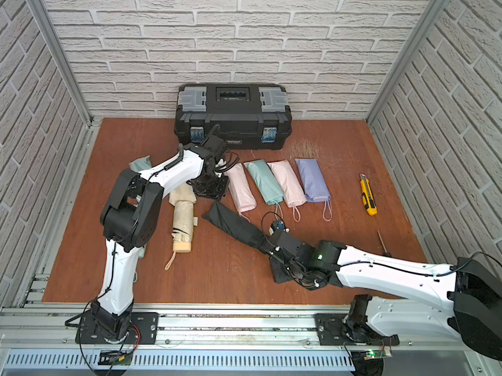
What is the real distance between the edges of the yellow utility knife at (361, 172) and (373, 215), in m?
0.158
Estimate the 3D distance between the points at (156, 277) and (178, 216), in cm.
18.4
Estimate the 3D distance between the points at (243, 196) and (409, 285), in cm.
52.6
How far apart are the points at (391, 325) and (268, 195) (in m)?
0.470
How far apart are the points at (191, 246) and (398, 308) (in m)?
0.525
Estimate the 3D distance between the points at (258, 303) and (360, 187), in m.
0.533
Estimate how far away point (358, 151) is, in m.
1.133
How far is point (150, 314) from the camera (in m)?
0.773
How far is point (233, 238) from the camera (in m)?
0.898
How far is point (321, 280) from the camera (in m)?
0.576
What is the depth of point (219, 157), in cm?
84.5
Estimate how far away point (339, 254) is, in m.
0.580
